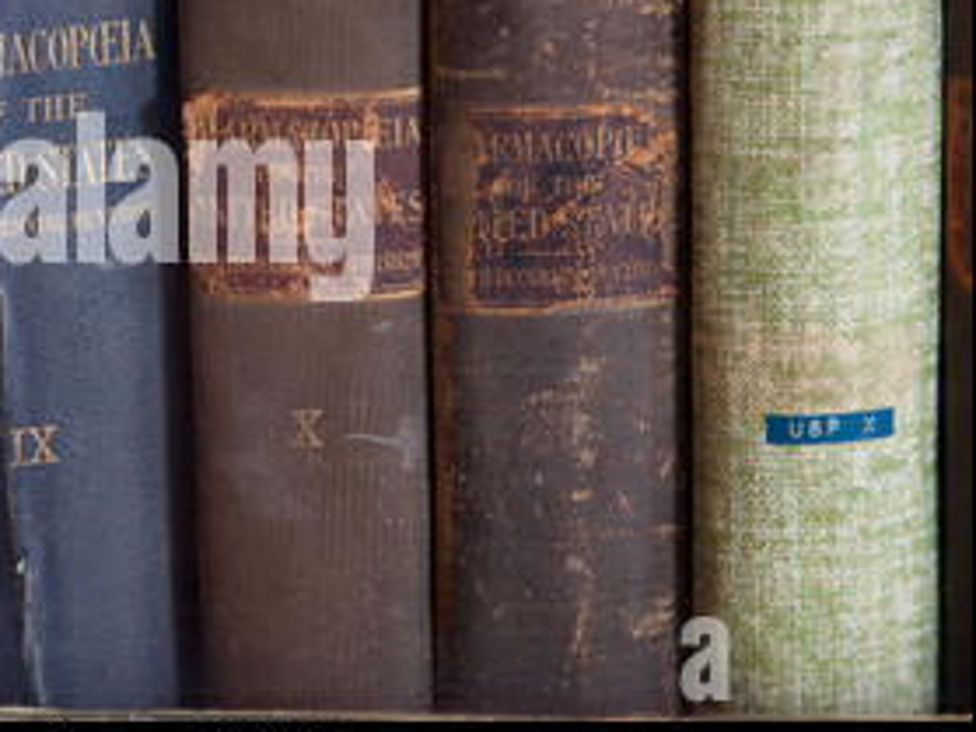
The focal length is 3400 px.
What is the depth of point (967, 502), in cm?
100.6
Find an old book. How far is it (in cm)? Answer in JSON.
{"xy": [561, 246], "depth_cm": 97.9}
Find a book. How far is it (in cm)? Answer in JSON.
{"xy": [816, 239], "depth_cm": 97.5}
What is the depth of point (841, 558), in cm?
100.0
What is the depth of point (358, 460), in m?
1.01
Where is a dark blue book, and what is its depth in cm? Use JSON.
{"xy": [103, 285], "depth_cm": 100.7}
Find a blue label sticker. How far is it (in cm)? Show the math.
Location: (830, 425)
Opposite edges: (767, 429), (893, 422)
Apparent size = sqrt((893 - 767)^2 + (429 - 422)^2) = 126 px
Real size ≈ 3.7 cm
Distance = focal length * real size / apparent size = 3400 * 3.7 / 126 = 99.8 cm
